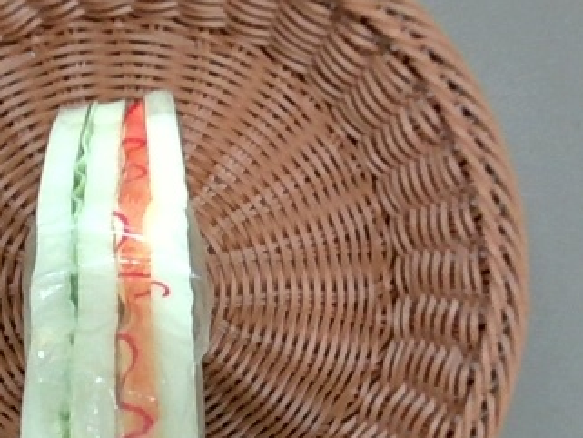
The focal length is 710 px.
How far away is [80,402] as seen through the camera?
182 millimetres

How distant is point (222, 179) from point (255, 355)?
0.246 ft

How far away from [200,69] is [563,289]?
18.9cm

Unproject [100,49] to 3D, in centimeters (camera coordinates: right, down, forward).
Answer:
(-7.6, -6.7, 27.8)

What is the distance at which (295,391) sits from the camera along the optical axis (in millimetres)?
299

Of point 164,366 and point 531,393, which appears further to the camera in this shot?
point 531,393

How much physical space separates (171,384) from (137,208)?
6.0 centimetres

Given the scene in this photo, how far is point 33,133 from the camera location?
27.4cm

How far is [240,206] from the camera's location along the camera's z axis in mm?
288

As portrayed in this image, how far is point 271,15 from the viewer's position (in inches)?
10.68

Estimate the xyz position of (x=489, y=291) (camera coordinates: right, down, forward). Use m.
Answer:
(0.071, 0.027, 0.265)

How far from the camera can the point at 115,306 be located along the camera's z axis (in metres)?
0.201

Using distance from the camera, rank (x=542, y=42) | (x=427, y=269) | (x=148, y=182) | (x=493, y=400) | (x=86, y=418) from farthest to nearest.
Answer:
1. (x=542, y=42)
2. (x=427, y=269)
3. (x=493, y=400)
4. (x=148, y=182)
5. (x=86, y=418)

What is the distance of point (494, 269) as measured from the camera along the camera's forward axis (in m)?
0.260

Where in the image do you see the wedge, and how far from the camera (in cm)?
(113, 320), 19.8 cm

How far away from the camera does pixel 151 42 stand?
281 mm

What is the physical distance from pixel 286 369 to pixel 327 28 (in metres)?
0.138

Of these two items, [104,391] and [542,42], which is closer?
[104,391]
